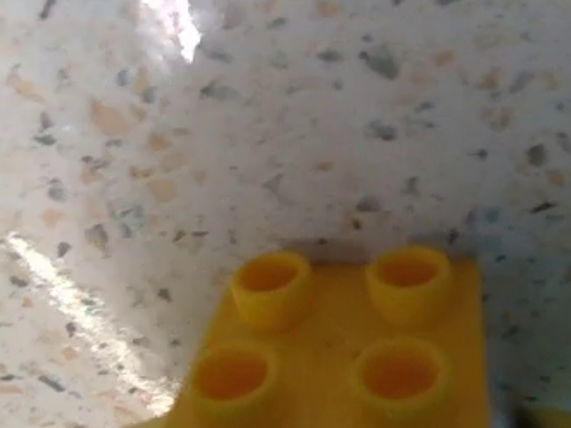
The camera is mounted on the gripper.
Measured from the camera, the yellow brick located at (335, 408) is 6.5 centimeters away.
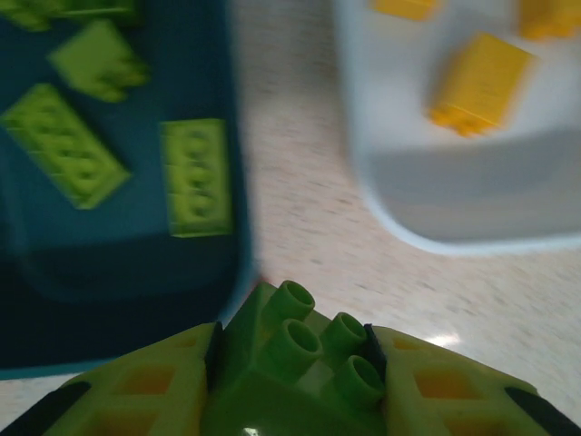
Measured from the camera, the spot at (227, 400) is 6.0 centimeters away.
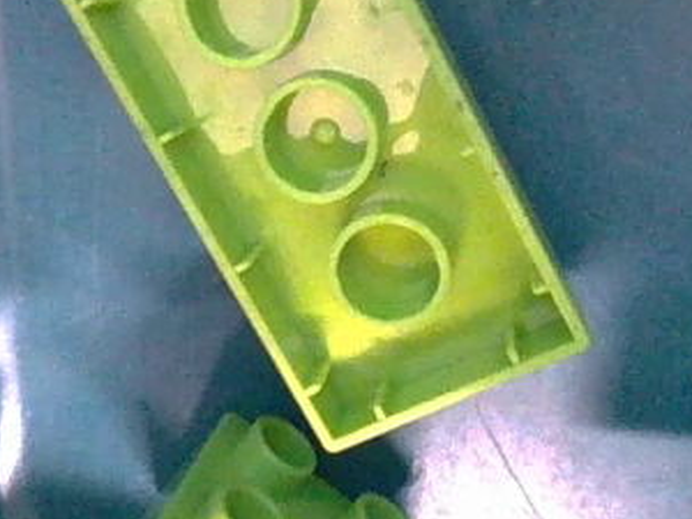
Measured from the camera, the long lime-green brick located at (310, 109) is 9.7 centimeters away.
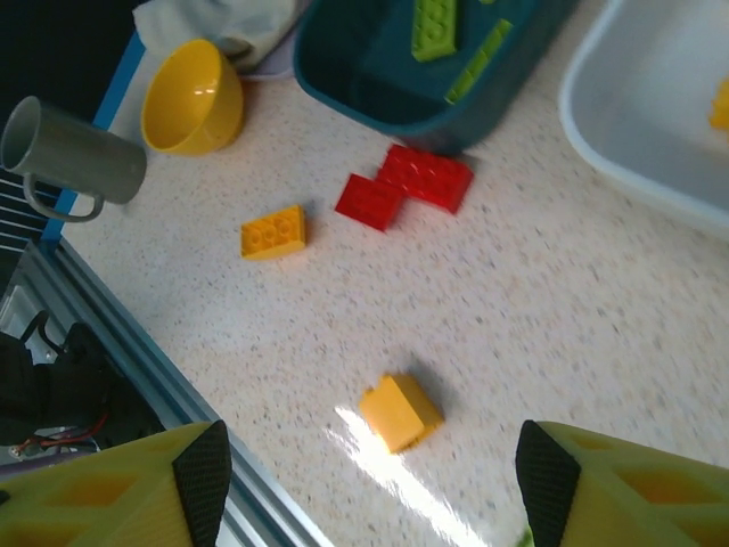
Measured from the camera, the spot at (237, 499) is 36.4 centimeters away.
